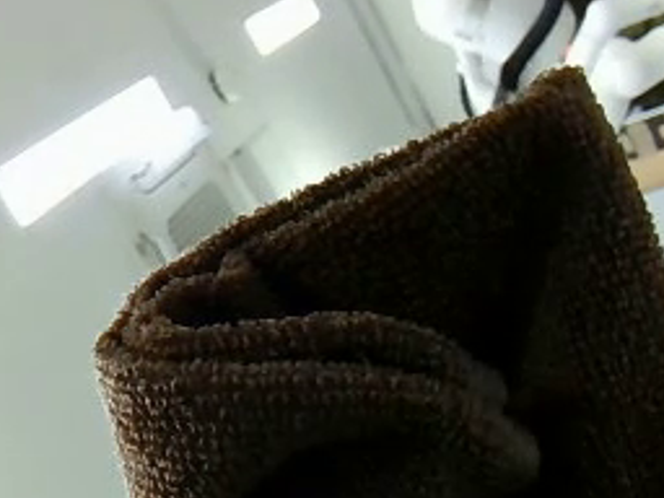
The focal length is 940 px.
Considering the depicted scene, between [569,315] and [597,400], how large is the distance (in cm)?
1.2

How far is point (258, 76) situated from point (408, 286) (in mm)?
4203

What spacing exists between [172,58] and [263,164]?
615mm

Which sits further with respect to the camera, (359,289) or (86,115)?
(86,115)

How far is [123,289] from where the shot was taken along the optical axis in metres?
2.780

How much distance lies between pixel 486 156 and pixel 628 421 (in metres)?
0.040

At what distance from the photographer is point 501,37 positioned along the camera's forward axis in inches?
40.05

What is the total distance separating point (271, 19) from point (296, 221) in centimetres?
465.5

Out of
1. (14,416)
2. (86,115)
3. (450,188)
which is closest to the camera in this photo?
(450,188)

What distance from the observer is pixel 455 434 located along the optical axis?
114 mm

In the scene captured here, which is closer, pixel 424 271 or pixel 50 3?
pixel 424 271

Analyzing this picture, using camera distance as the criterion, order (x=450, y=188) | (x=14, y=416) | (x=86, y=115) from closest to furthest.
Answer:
(x=450, y=188) → (x=14, y=416) → (x=86, y=115)

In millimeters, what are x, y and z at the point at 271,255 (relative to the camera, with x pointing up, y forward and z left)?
(-1, 124, 8)

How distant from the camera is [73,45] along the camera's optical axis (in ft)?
9.919

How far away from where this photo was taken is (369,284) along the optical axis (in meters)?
0.124

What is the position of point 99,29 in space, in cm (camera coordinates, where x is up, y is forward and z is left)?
(78.7, 320.6, 80.1)

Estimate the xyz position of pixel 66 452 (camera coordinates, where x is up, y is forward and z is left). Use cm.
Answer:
(-52.0, 231.1, 68.0)

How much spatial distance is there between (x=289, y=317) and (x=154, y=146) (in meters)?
3.167

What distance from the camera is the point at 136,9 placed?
348.1cm

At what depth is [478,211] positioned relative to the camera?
12.3 centimetres

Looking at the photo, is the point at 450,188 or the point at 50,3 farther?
the point at 50,3

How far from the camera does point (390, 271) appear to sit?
4.87 inches

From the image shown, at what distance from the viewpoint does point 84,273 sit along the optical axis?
264.5 centimetres
